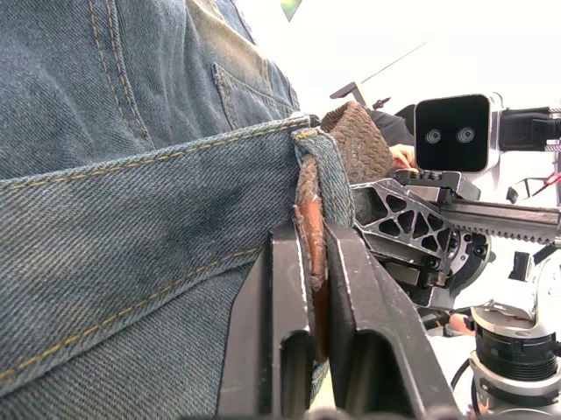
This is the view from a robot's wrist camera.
> Verify: the braided belt located at (354, 140) has smaller depth from the camera than the spot at pixel (413, 179). Answer yes or no.
yes
> Tell me how far into the scene the spot at pixel (66, 143) sits, measured from the camera.
10.2cm
> Range to the spot at pixel (39, 103)?
9.8cm
